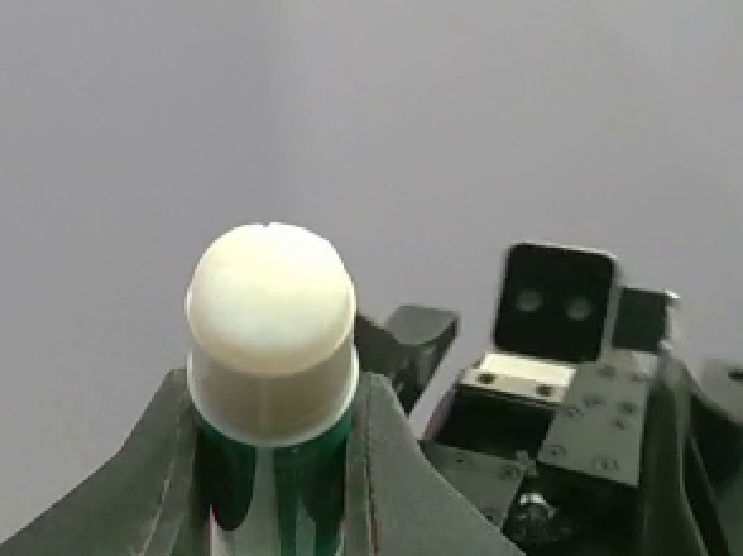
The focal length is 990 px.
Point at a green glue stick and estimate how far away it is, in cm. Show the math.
Pixel: (269, 307)
Opposite edges: (201, 420), (350, 415)
Apparent size = √((350 - 201)² + (420 - 415)²) = 149 px
Real size ≈ 1.7 cm
Distance from the camera = focal length · real size / apparent size = 990 · 1.7 / 149 = 11.3 cm
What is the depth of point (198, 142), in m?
0.856
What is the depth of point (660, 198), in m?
0.800
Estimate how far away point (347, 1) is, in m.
0.843
